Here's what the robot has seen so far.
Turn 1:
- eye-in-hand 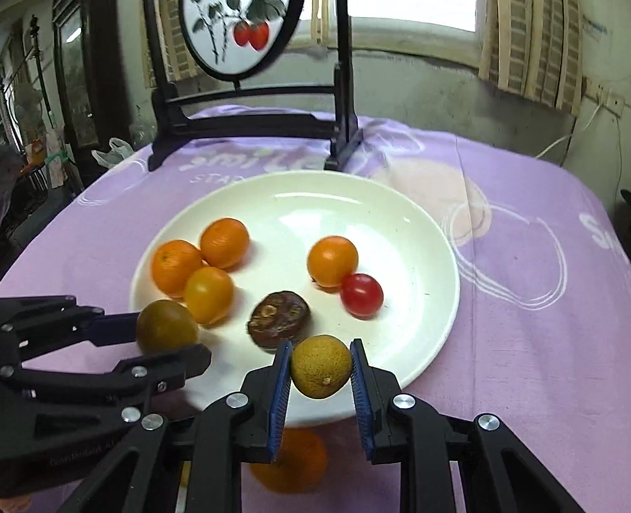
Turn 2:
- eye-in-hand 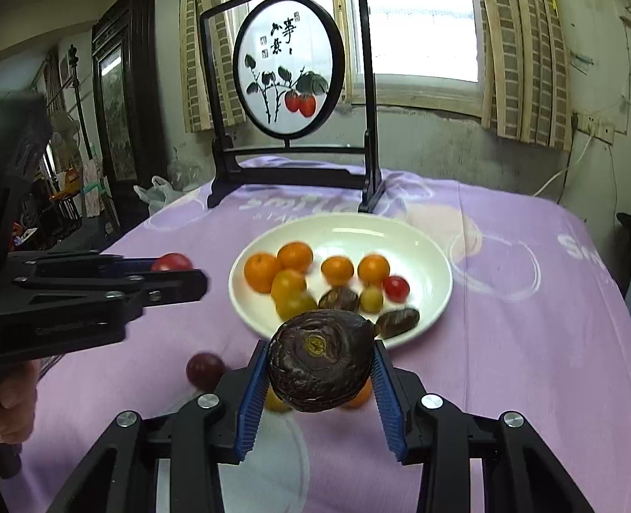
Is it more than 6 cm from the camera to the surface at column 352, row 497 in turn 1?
yes

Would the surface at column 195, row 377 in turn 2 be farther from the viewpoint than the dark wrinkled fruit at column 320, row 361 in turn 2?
yes

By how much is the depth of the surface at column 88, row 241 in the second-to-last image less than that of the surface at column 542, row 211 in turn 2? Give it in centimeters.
12.9

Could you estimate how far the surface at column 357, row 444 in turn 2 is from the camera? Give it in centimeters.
18.5

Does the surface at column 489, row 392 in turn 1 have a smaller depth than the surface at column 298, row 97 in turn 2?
yes

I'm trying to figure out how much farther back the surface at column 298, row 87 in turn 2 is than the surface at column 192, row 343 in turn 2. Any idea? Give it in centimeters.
15.7

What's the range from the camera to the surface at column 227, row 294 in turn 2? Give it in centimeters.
34.7

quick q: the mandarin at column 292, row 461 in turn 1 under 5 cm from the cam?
no

